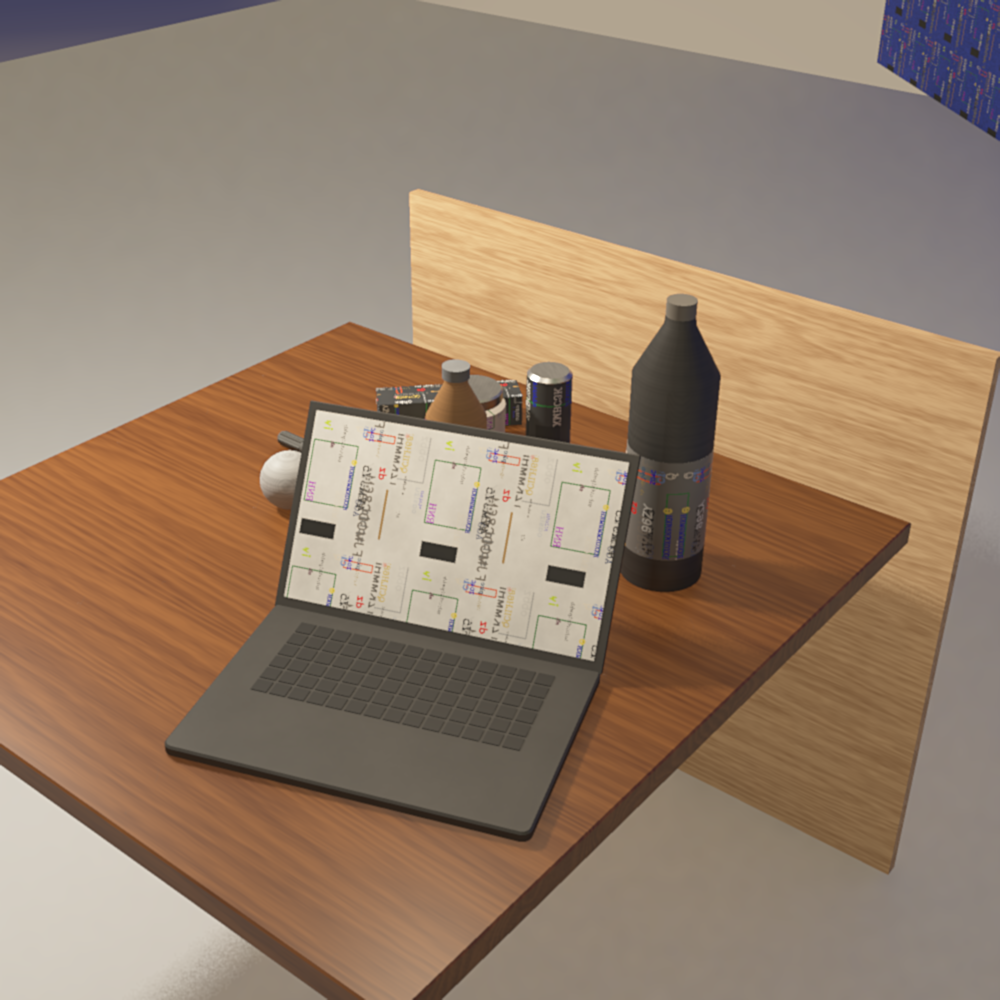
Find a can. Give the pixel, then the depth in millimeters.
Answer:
(549, 401), 1617 millimeters

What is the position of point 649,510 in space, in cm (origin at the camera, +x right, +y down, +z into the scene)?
(15.2, 1.1, 143.4)

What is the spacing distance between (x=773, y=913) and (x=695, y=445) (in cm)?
88.3

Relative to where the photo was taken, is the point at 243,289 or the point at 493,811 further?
the point at 243,289

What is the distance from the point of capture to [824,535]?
1.578 metres

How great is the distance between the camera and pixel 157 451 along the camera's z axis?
1.728 meters

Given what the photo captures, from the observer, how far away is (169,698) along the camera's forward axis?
1323 millimetres

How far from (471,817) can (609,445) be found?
68.3cm

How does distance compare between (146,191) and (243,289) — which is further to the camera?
(146,191)

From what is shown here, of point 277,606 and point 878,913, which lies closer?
point 277,606

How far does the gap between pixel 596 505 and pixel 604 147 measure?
388.2 cm

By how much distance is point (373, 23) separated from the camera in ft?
21.747

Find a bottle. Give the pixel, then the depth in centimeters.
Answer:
(671,452), 139.3 centimeters

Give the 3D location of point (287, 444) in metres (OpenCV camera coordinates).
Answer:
(-0.259, -0.068, 1.726)

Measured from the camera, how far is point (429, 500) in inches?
54.88

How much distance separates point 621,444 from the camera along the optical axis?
1754 millimetres

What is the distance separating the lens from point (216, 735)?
49.65 inches

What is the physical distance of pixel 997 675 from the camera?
8.020 feet

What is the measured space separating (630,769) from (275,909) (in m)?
0.333
